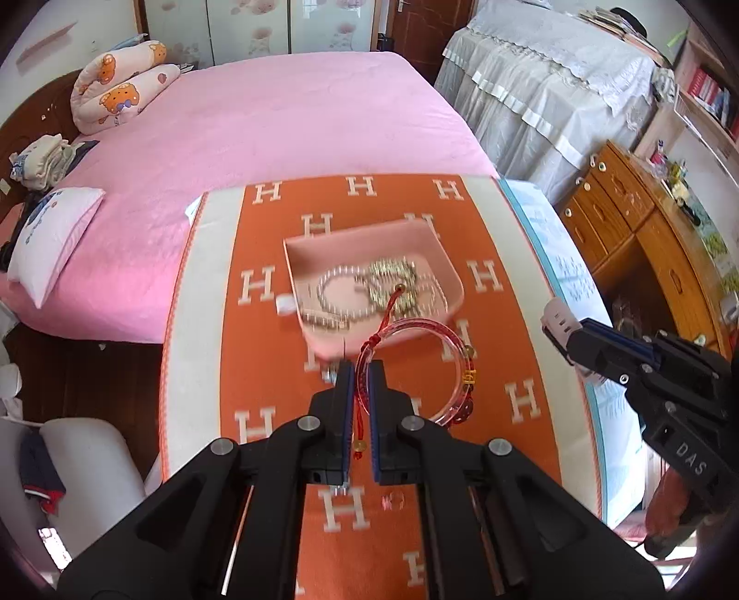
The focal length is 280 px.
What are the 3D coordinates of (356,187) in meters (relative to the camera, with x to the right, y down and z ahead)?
(-0.009, -0.165, 0.435)

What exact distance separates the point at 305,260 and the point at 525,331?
29.6cm

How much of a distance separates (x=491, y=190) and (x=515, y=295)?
223 mm

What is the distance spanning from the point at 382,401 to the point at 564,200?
1.514 m

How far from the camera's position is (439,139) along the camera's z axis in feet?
2.569

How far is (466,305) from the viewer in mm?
340

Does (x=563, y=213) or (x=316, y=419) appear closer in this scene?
(x=316, y=419)

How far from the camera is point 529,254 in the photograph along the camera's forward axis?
397 mm

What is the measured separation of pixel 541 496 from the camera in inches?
1.70

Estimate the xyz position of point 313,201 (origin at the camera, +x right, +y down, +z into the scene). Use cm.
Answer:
(-7.3, -13.4, 41.3)

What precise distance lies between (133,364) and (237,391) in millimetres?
990

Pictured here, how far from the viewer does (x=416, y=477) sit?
67mm

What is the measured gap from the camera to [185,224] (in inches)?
21.54

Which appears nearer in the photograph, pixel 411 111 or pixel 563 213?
pixel 411 111

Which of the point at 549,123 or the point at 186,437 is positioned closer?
the point at 186,437

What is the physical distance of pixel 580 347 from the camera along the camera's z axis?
0.115 metres

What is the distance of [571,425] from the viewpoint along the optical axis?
0.262 m
